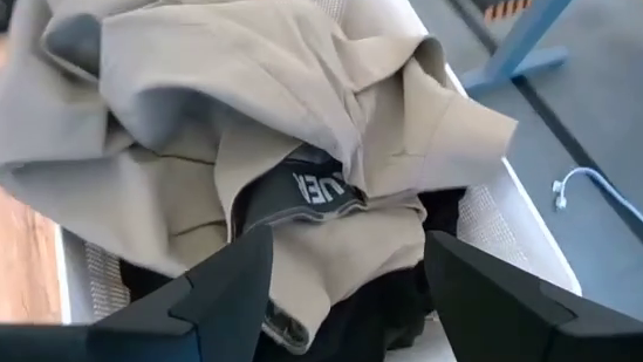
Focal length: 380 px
> Range to the surface at [161, 227]? Measure in metres. Tell me briefly.
Its depth is about 0.225 m.
> How far is the surface at [41, 254] from where the picture was taken? Measure in metres. Tell me briefly.
It's about 0.423 m away.
> which is deeper the surface at [168, 43] or the surface at [8, 314]
Tell me briefly.
The surface at [8, 314] sits farther back.
> how far between the surface at [41, 147] and the surface at [8, 314]
Measure in metres. Tell me briefly.
I get 0.320 m.
> how far between the surface at [168, 43] and the surface at [41, 254]
Measure in metres. Tell me briefly.
It's about 0.364 m.
> How much distance separates the camera from the surface at [172, 166]? Measure in metres. Tell me briefly.
0.249 m.
> At what distance from the camera does the surface at [41, 147] appear? Measure in metres. Tell me briefly.
About 0.192 m.
> What depth would a depth sensor at the camera report for the surface at [124, 177]? Measure in metres. Tell me briefly.
It's about 0.225 m away.
